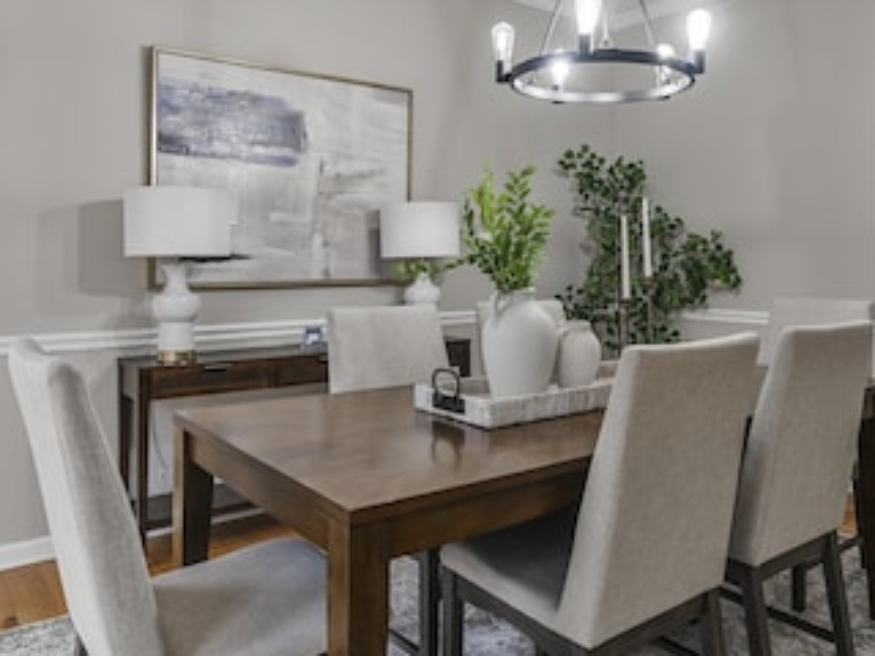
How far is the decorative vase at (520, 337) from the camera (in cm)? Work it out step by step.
Edges: (521, 289), (521, 396)
Real size ≈ 26.7 cm
Apparent size = 396 - 289 = 107 px
Focal length ≈ 790 px
Distance = focal length · real size / apparent size = 790 · 26.7 / 107 = 197.1 cm
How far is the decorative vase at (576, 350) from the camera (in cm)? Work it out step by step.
Edges: (582, 320), (575, 388)
Real size ≈ 18.2 cm
Apparent size = √((582 - 575)² + (388 - 320)²) = 68 px
Distance = focal length · real size / apparent size = 790 · 18.2 / 68 = 211.4 cm
